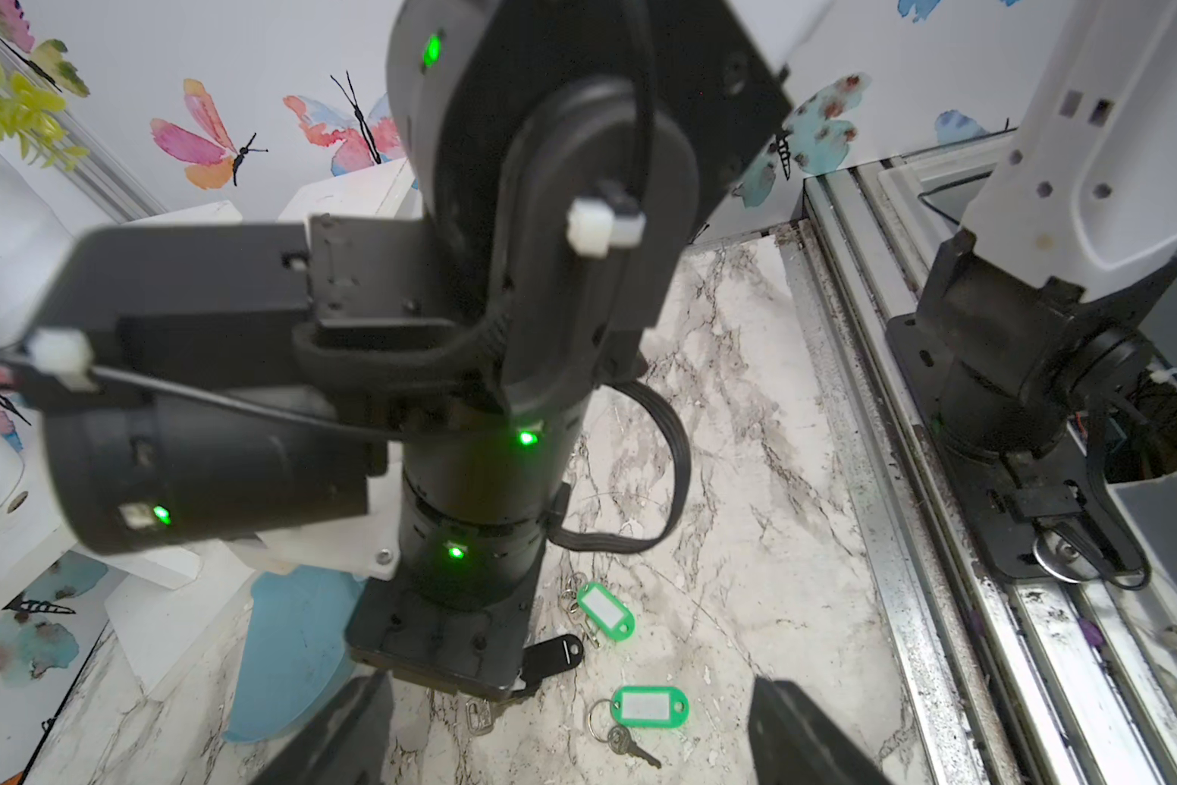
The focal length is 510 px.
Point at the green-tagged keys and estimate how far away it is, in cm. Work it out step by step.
Pixel: (648, 707)
Edge pixels: (610, 706), (688, 708)
Size in the image = √((688 − 610)² + (708 − 706)²) = 78 px
Physical size ≈ 4.8 cm
Depth = focal length × physical size / size in the image = 510 × 4.8 / 78 = 31.4 cm
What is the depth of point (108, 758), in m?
0.42
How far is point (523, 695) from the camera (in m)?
0.34
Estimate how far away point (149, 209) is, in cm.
58.1
